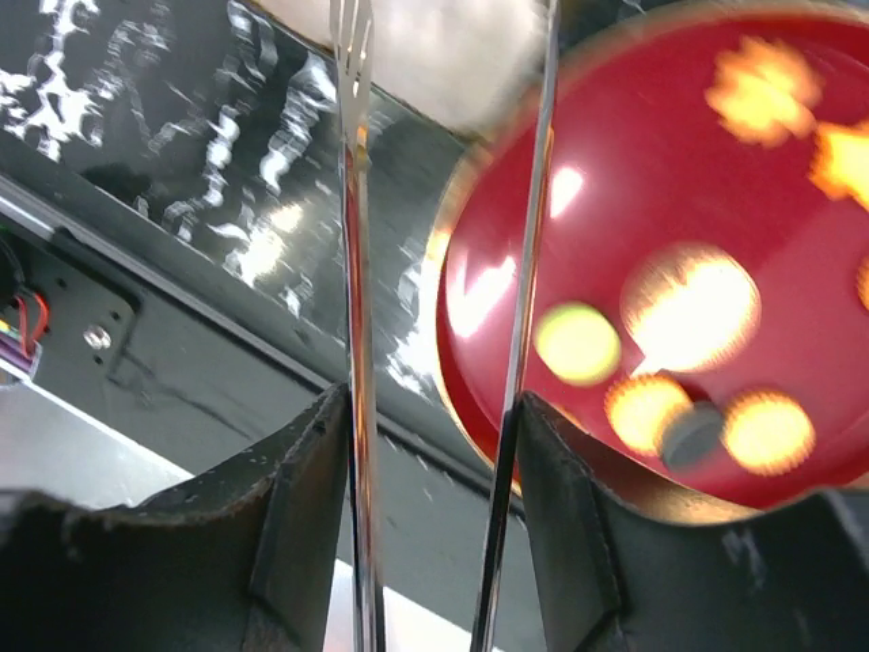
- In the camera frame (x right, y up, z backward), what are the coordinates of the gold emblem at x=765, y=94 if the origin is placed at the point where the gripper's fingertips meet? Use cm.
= (15.9, 13.4, -10.5)
